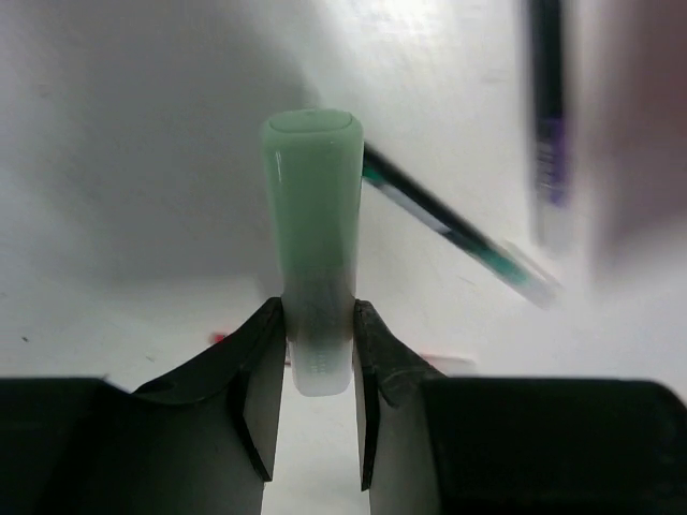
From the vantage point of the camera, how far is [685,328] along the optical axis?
25.0cm

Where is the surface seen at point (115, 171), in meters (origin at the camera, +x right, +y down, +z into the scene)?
(-0.067, -0.027, 0.127)

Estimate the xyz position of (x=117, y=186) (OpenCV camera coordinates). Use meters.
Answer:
(-0.068, -0.023, 0.130)

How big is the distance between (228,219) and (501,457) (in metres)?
0.128

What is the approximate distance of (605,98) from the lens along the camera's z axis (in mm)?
137

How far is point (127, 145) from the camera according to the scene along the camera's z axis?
0.400 ft

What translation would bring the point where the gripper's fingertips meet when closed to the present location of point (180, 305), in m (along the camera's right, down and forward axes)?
(-0.057, 0.001, 0.019)

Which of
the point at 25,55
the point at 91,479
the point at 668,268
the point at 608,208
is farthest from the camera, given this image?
the point at 668,268

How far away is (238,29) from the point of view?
0.350 ft

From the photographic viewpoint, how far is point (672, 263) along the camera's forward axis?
204 millimetres

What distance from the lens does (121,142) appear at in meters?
0.121

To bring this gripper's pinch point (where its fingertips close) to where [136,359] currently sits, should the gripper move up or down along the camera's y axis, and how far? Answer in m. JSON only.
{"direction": "down", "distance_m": 0.027}

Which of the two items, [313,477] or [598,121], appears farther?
[313,477]

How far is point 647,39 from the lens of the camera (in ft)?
0.412

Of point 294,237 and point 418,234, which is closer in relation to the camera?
point 294,237

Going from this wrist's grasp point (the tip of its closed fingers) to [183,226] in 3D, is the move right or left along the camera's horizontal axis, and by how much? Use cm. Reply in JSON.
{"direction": "left", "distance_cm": 4.7}

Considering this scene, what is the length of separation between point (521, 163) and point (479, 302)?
73mm

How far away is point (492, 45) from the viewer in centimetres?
12.0

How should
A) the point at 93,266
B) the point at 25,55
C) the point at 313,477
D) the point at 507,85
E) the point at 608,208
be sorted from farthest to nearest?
the point at 313,477
the point at 608,208
the point at 93,266
the point at 507,85
the point at 25,55

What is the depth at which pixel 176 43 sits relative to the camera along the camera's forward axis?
4.19 inches

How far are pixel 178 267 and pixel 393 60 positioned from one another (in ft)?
0.335

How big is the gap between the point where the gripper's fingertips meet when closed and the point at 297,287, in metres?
0.027

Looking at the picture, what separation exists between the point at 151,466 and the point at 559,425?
0.142ft

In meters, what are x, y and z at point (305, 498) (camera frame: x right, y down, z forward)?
(-0.024, 0.191, 0.337)

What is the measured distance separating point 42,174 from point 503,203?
15.6 centimetres

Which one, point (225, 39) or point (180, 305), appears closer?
point (225, 39)

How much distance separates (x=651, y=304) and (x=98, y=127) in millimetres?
267
